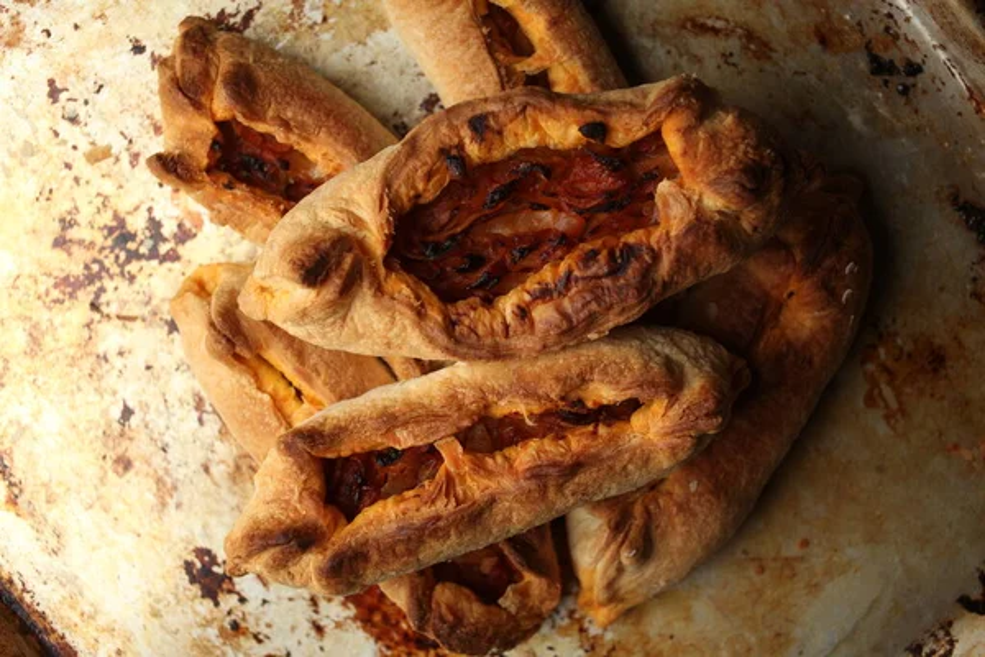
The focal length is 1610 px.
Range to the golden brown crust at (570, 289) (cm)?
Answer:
I'd estimate 46.9 centimetres.
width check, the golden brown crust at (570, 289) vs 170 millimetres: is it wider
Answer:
no
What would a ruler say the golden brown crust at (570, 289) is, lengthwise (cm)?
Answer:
Around 16.5 centimetres, longest side.
